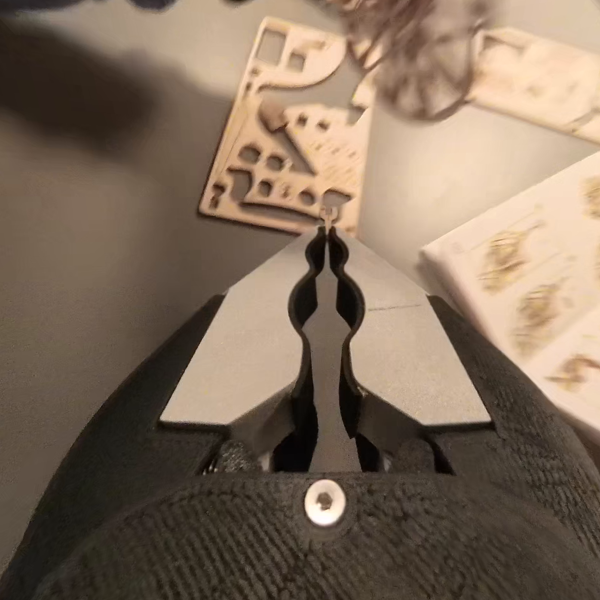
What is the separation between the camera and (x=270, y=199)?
0.663 feet

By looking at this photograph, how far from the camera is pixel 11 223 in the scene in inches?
7.44

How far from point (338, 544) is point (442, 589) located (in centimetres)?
1.3

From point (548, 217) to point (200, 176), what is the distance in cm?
22.0

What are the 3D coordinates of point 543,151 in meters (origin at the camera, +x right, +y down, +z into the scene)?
(0.185, -0.113, 0.236)

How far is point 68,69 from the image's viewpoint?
0.215 meters

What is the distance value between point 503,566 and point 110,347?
0.581 ft

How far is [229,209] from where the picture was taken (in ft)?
0.653

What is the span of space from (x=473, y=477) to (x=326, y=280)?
0.145 metres

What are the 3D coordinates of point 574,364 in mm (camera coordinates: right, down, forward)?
(151, 34, 183)

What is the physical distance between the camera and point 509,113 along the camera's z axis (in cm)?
24.2

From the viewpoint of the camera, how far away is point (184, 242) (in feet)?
0.640

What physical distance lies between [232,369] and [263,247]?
5.05 inches

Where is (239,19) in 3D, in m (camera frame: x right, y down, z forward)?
(-0.045, -0.210, 0.239)

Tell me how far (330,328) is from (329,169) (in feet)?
0.330

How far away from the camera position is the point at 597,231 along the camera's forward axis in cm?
21.0

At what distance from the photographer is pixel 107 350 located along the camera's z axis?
179 mm

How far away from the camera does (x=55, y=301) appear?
182 millimetres
